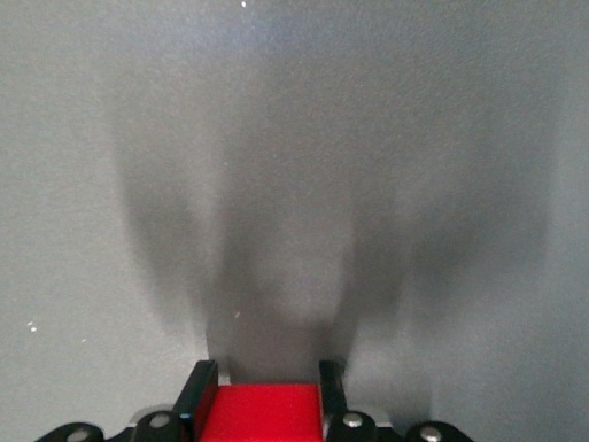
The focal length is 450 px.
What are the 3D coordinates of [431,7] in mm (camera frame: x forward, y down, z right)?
(135, -64, 41)

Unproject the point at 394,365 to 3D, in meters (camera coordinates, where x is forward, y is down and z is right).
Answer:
(0.161, 0.053, 0.036)

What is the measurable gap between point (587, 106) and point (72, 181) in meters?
0.167

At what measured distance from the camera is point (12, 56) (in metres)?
0.139

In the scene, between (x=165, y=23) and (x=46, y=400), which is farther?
(x=46, y=400)

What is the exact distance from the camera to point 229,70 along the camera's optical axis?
0.139 metres

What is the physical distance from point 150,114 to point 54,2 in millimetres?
43

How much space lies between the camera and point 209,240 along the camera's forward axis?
0.498ft

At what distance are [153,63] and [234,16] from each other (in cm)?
2.9

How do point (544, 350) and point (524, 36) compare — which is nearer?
point (524, 36)

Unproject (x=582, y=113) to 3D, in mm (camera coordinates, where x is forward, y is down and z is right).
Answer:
(141, -34, 90)

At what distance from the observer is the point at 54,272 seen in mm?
155

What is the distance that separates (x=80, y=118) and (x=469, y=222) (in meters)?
0.132

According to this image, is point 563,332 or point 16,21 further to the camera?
point 563,332

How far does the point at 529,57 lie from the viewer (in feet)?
0.451

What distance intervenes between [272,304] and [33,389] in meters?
0.100

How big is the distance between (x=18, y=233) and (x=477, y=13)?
166mm

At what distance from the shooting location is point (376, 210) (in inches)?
5.85

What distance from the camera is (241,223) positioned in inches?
5.91

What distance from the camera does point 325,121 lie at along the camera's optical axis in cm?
14.2

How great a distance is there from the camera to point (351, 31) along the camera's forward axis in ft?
0.448
